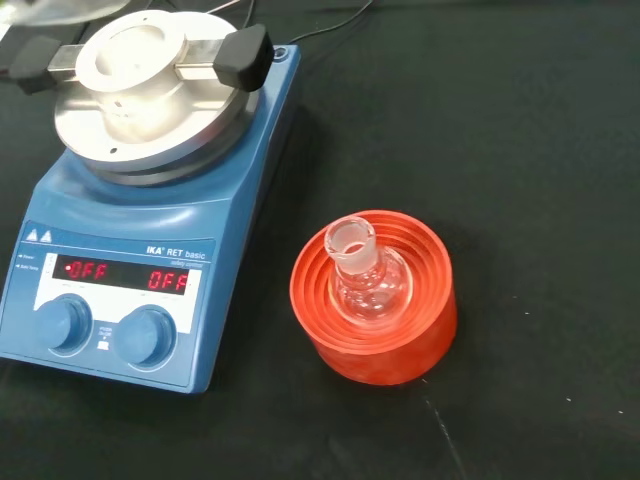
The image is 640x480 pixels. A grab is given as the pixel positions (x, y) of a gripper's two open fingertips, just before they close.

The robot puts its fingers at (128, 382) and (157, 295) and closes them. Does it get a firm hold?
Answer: Yes

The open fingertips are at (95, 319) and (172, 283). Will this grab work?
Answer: No

